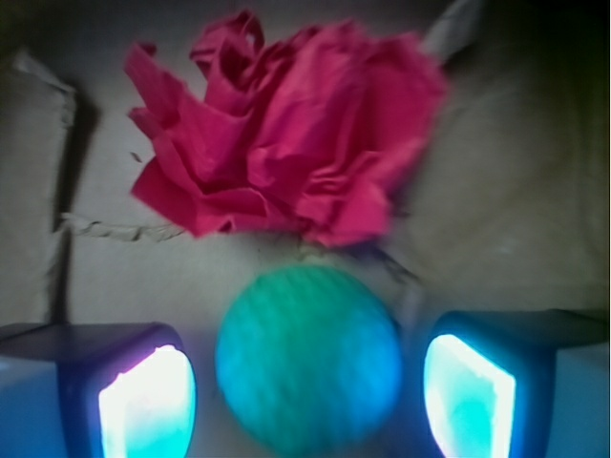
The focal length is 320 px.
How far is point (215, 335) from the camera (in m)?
0.09
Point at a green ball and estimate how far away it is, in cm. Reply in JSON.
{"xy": [307, 358], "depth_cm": 5.5}
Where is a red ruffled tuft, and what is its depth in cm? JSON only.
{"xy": [287, 142], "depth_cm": 5.4}
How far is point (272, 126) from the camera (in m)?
0.05
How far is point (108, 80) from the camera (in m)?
0.10
